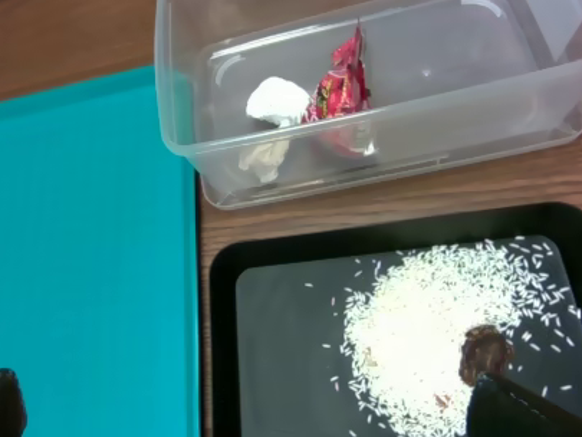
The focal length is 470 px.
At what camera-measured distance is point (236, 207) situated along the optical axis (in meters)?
0.411

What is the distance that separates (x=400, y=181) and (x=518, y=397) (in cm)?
33.4

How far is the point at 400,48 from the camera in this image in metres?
0.452

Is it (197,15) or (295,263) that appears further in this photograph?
(197,15)

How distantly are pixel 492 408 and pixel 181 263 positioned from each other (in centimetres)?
34.2

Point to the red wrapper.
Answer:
(341,85)

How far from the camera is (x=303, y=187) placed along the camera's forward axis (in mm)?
412

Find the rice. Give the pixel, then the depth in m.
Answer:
[418,344], 0.350 m

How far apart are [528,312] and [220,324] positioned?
227 mm

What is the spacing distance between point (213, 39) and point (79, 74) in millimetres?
171

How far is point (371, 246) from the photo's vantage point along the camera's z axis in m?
0.381

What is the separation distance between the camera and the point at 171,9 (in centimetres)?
39.6

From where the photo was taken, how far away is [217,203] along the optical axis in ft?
1.362

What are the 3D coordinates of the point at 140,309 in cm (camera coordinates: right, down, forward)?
(-13.2, 8.0, 39.4)

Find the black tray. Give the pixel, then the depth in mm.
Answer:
[269, 429], 346 mm

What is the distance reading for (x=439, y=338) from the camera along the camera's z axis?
1.144 feet

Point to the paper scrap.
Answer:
(276,101)

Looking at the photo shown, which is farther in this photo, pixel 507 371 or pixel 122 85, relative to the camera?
pixel 122 85

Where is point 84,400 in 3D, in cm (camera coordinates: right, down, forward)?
(-17.3, 15.2, 37.1)

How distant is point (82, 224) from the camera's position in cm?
43.6

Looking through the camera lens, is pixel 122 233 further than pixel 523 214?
Yes
